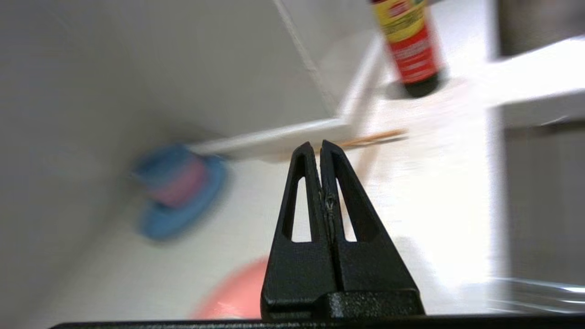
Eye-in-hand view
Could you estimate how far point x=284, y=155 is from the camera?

About 0.506 m

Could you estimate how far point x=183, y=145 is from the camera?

About 0.646 m

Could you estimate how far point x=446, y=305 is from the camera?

About 0.195 m

